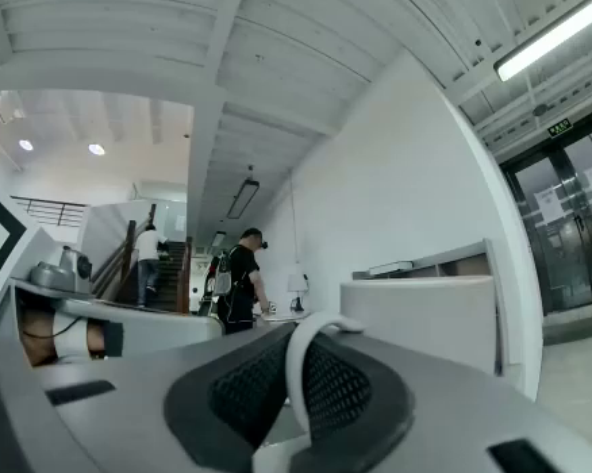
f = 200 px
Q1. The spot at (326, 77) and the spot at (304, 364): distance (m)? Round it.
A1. 2.0

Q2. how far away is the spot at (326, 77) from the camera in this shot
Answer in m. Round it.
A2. 1.5

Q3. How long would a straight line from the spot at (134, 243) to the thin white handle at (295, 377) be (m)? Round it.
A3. 5.4

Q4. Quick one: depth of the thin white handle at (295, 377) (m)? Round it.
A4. 0.1

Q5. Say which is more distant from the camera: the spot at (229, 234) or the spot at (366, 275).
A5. spot at (229, 234)

